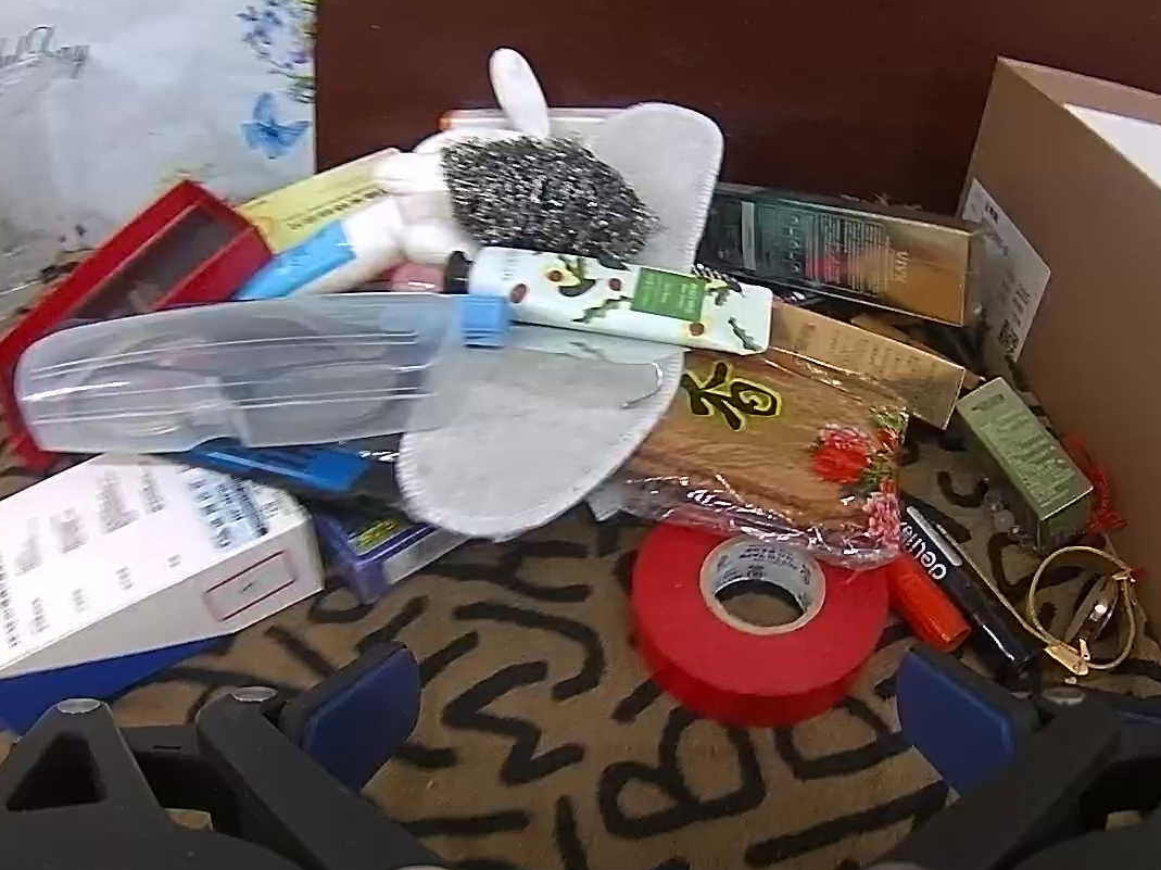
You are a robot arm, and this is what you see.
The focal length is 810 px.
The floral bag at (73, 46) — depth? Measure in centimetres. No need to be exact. Around 32 cm.
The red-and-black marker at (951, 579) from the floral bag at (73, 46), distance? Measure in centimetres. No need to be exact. roughly 50 cm
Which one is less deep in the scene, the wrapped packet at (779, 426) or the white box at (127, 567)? The white box is closer to the camera.
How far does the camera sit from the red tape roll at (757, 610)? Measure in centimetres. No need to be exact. Roughly 23 cm.
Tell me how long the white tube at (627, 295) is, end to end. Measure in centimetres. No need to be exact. close to 10 cm
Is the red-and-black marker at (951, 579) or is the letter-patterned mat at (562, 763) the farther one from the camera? The red-and-black marker.
